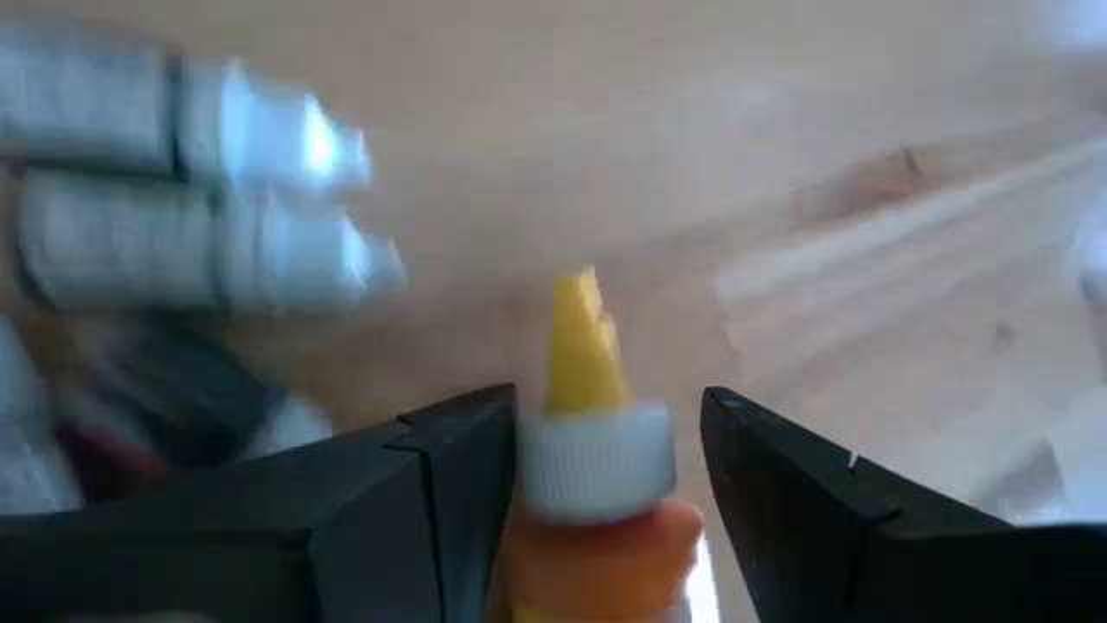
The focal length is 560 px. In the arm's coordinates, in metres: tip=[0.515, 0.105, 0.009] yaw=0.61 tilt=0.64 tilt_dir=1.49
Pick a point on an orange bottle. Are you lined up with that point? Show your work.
Orange bottle: at (590, 502)
Going straight down, the gripper lands at: (618, 409)
Offset right in the picture ≈ -0.013 m
Offset up in the picture ≈ -0.014 m
Picture right, in the arm's axes = (cos(yaw), sin(yaw)) = (cos(0.61), sin(0.61)) = (0.820, 0.573)
Picture up, in the arm's axes = (-sin(yaw), cos(yaw)) = (-0.573, 0.820)
Move = offset right × picture right + offset up × picture up = -0.013 × (0.820, 0.573) + (-0.014) × (-0.573, 0.820) = (-0.003, -0.019) m
Target = tip + move = (0.515, 0.105) + (-0.003, -0.019) = (0.512, 0.086) m
Distance to move = √((-0.003)² + (-0.019)²) = 0.019 m
Lined up (within 0.02 m)? 0.019 < 0.02, so yes
